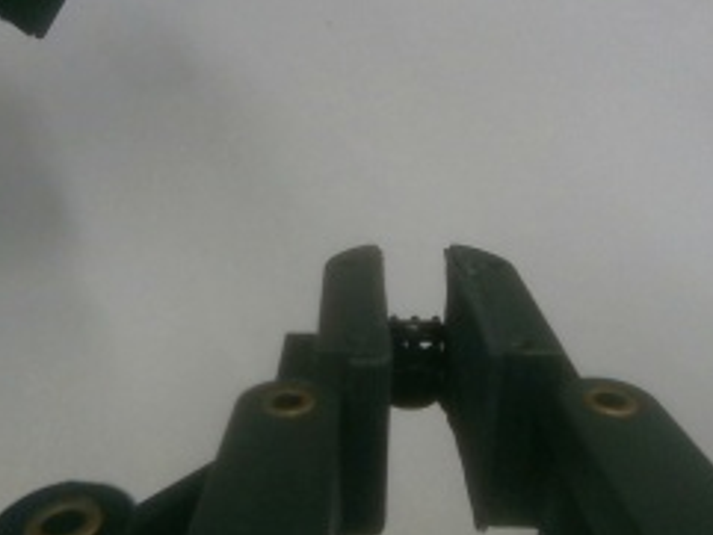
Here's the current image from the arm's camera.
Along the camera's viewing axis, pixel (397, 285) is 19.9 centimeters out.
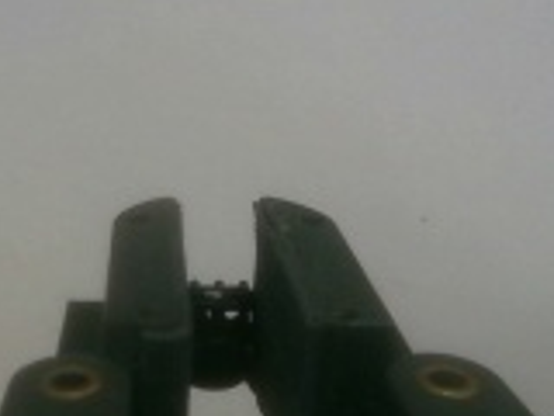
Along the camera's viewing axis, pixel (538, 161) is 24.4 centimeters out.
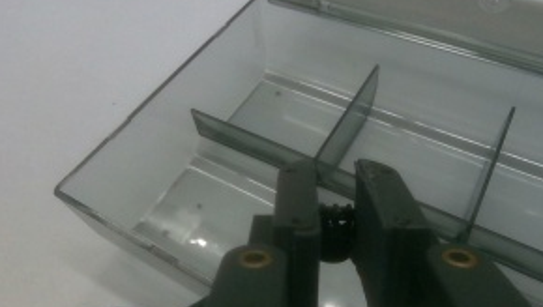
Along the camera's viewing axis, pixel (208, 94) is 18.3 centimeters out.
